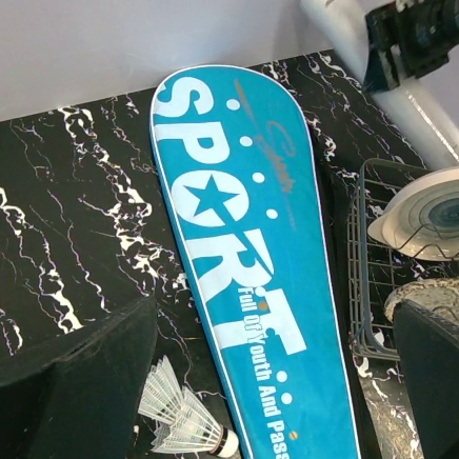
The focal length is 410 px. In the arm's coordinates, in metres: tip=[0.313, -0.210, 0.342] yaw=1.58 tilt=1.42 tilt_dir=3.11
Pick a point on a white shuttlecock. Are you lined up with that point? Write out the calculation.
White shuttlecock: pixel (195, 432)
Going straight down, the gripper lands at: (202, 430)
Offset right in the picture ≈ -0.007 m
Offset up in the picture ≈ -0.001 m
Picture right, in the arm's axes = (cos(yaw), sin(yaw)) = (cos(1.58), sin(1.58)) = (-0.009, 1.000)
Picture up, in the arm's axes = (-sin(yaw), cos(yaw)) = (-1.000, -0.009)
Move = offset right × picture right + offset up × picture up = -0.007 × (-0.009, 1.000) + (-0.001) × (-1.000, -0.009) = (0.001, -0.007) m
New position = tip + move = (0.313, -0.210) + (0.001, -0.007) = (0.314, -0.217) m
Length of the move = √(0.001² + (-0.007)²) = 0.007 m
Lined up (within 0.02 m)? 0.007 < 0.02, so yes
